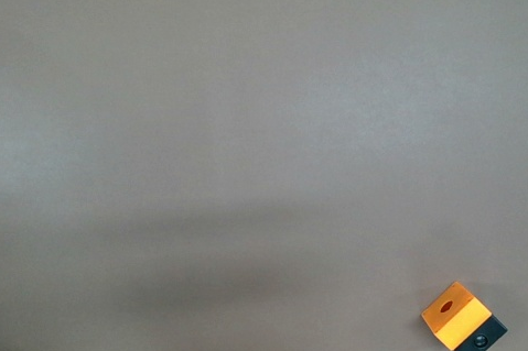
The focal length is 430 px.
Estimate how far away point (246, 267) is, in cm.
61.6
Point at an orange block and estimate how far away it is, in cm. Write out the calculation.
Location: (456, 313)
Opposite edges: (434, 334), (474, 297)
Size in the image = sqrt((474 - 434)^2 + (334 - 297)^2) = 54 px
True size: about 7.1 cm
Depth = focal length * true size / size in the image = 430 * 7.1 / 54 = 56.5 cm
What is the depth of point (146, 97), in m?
0.58
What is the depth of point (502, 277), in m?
0.61
